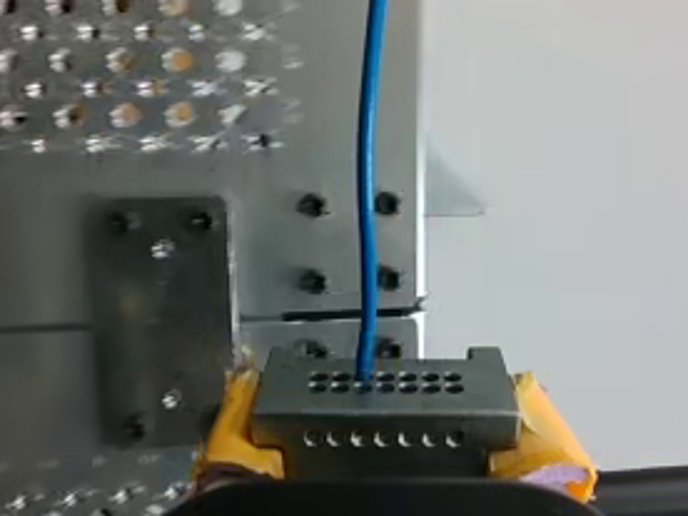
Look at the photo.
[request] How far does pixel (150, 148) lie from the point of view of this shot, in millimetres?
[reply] 294 mm
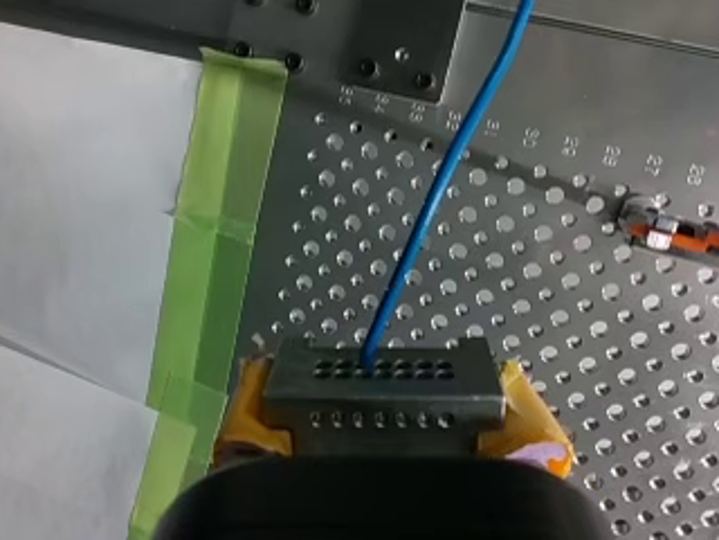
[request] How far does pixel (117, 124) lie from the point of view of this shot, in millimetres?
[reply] 402 mm
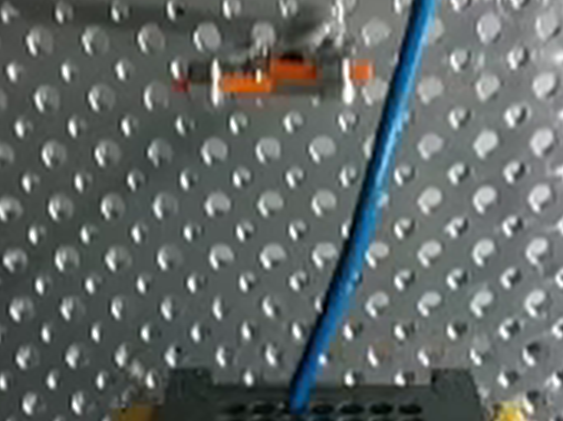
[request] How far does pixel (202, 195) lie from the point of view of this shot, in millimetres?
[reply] 374 mm
